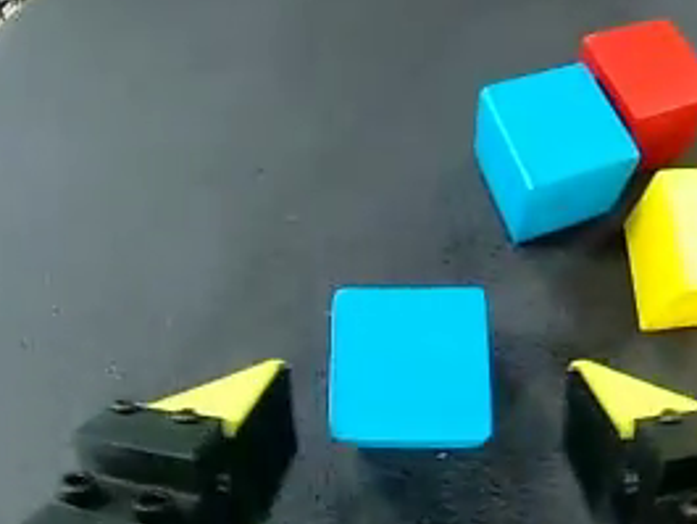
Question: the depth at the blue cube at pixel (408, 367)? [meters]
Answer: Somewhere near 0.101 m.

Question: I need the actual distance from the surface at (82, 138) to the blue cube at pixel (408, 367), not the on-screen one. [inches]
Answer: It's about 5.5 in.

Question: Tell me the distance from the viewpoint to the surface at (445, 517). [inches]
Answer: The surface at (445, 517) sits about 4.6 in away.

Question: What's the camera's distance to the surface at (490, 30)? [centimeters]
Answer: I'd say 16.9 cm.

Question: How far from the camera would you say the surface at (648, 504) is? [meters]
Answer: Estimated at 0.065 m.

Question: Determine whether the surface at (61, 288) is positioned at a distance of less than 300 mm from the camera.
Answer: yes

